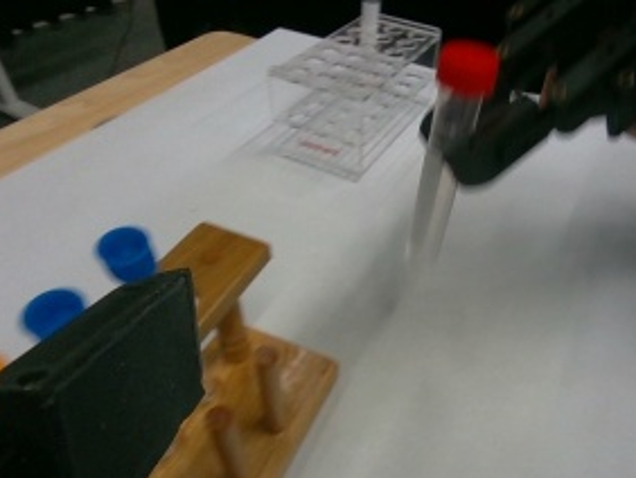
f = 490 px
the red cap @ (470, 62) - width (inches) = 0.8
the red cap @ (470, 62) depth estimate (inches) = 6.5
